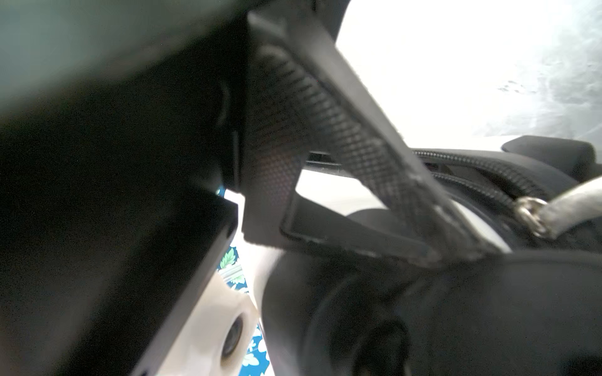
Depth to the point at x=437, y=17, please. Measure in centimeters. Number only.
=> 19.2
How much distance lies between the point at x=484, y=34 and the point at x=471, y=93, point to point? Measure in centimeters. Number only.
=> 4.1
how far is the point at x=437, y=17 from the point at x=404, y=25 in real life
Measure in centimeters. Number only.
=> 3.4
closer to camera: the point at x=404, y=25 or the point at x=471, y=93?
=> point at x=471, y=93
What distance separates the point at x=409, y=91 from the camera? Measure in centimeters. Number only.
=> 23.4
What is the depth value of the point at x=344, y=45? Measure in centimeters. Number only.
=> 29.6
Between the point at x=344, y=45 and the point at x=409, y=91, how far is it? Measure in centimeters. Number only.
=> 12.4
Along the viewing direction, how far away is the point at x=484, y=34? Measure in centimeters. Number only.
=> 16.9
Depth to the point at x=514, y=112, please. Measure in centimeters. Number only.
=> 16.7
